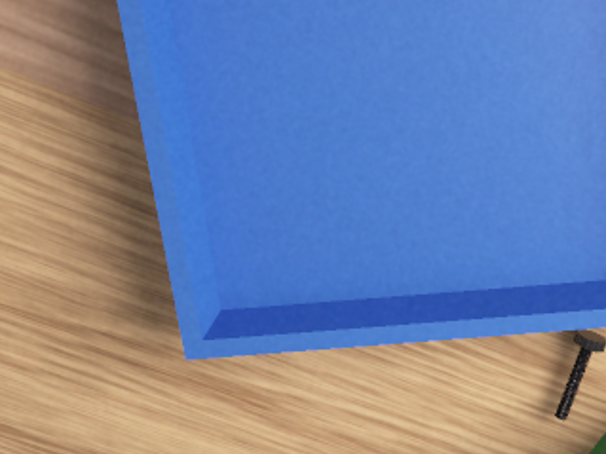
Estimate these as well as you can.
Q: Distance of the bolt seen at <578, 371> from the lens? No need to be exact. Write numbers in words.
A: Two hundred twenty-eight millimetres.
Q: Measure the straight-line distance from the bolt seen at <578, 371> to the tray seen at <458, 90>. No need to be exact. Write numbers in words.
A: Ninety-one millimetres.
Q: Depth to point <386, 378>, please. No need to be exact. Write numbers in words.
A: Two hundred forty-two millimetres.
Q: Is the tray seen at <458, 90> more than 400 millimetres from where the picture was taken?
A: Nope.
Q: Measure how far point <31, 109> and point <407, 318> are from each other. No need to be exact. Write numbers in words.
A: One hundred eighteen millimetres.
